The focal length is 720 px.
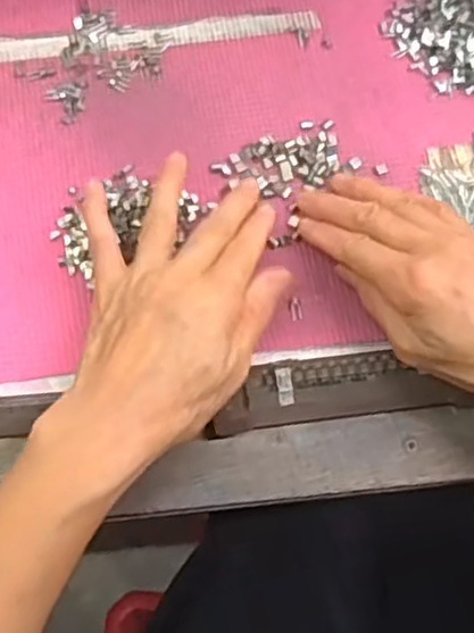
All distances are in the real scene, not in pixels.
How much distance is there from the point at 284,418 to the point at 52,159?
20.4cm

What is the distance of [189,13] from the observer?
0.460 meters

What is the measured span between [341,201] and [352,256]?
37 mm

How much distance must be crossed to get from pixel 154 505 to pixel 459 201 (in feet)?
0.823

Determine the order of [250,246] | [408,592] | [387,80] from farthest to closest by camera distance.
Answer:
1. [408,592]
2. [387,80]
3. [250,246]

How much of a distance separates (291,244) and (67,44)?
19.3 cm

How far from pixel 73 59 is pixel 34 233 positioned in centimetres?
11.9

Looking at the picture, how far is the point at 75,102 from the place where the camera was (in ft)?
1.420

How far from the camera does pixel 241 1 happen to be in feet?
1.524

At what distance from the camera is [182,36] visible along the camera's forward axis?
453mm

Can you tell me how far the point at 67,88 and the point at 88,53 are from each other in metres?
0.028

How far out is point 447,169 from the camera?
1.455ft

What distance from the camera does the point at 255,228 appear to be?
1.263 feet

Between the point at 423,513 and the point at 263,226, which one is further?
the point at 423,513

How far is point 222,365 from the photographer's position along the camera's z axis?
0.343 meters

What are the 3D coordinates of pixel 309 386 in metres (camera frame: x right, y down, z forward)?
(0.039, 0.037, 0.395)

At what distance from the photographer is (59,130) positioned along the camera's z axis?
0.429 meters

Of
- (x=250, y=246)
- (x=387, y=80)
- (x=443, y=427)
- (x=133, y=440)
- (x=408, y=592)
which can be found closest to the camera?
(x=133, y=440)

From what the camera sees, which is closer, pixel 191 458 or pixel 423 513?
pixel 191 458

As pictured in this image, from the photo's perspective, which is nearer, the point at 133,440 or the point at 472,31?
the point at 133,440

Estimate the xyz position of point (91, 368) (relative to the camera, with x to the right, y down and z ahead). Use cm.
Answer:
(-6.9, 2.4, 34.1)

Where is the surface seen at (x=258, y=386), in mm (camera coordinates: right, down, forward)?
(11, 37, 392)

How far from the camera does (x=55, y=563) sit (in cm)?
31.5
